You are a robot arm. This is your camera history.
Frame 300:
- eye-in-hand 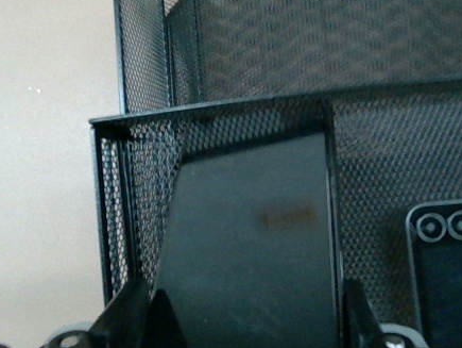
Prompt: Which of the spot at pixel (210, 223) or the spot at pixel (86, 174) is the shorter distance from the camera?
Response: spot at pixel (210, 223)

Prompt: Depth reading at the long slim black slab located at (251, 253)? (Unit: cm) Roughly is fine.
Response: 15

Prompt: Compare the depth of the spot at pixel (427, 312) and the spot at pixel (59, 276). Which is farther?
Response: spot at pixel (59, 276)

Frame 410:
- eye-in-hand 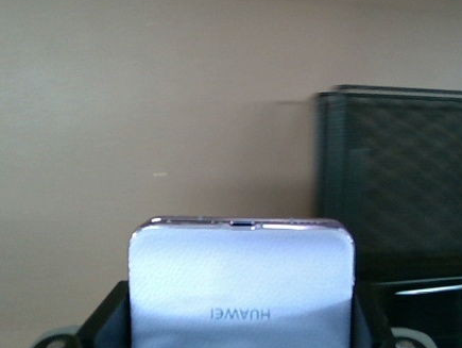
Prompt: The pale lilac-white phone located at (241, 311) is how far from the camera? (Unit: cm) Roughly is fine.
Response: 14

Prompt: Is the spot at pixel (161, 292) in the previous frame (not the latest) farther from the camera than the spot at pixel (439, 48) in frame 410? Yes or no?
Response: No.

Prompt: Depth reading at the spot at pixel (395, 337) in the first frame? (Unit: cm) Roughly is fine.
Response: 11

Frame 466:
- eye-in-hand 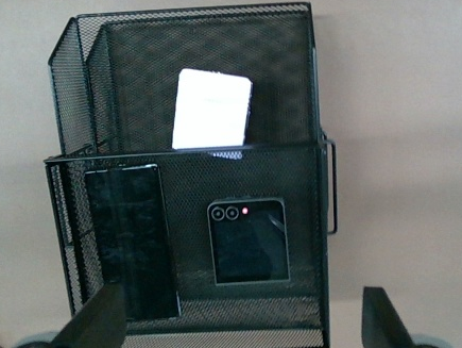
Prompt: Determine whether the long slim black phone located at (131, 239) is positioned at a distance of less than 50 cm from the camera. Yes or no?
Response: Yes.

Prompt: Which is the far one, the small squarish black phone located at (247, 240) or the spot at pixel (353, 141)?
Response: spot at pixel (353, 141)

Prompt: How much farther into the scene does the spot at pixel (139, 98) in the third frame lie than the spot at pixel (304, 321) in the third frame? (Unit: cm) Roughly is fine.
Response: 8

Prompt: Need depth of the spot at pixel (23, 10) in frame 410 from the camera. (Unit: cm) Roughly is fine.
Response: 38

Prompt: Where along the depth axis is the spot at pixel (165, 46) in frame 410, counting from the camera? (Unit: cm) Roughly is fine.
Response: 39

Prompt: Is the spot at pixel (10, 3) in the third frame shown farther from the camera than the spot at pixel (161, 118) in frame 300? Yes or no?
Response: Yes.

